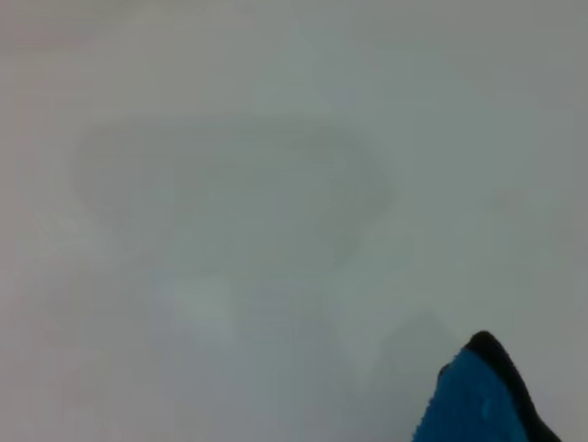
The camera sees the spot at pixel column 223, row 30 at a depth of 294 millimetres.
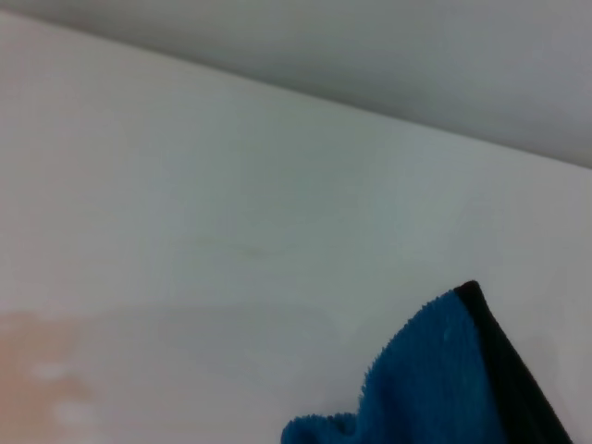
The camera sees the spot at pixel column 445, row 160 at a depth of 346 millimetres.
